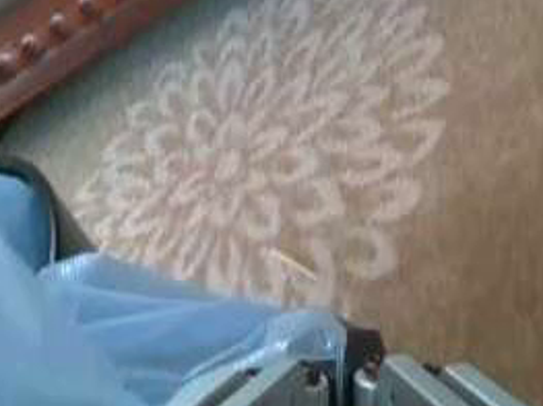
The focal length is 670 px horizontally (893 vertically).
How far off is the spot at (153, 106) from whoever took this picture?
793 mm
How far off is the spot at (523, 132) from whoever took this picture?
491 mm
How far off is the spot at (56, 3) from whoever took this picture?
731 mm
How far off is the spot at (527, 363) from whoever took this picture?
402 mm
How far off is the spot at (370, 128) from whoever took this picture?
581 mm
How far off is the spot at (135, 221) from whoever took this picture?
692 mm
